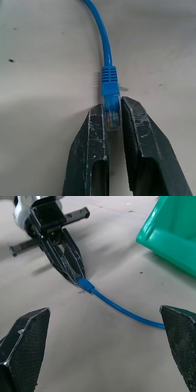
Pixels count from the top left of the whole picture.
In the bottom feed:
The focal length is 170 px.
Q1. Checking: how far is the bin located at (x=176, y=247) from point (x=80, y=324) in millimeters?
A1. 124

Q2. How much distance separates the camera from the bin located at (x=176, y=247) in millimeters?
A2. 173

Q3. I want the depth gap: how far behind point (x=184, y=280) is point (x=173, y=223) in millimeters?
A3. 29

Q4. Is it point (x=97, y=253) or point (x=108, y=273) that's farther from the camera?
A4. point (x=97, y=253)

Q5. Estimate how far from the lens point (x=113, y=249) is. In millimeters, please.
A5. 236

Q6. How far are point (x=184, y=280) and point (x=97, y=253) from each other in millimeters?
A6. 115

Q7. Would you say point (x=76, y=315) lies more than 79 mm from where the camera is? Yes or no?
A7. Yes

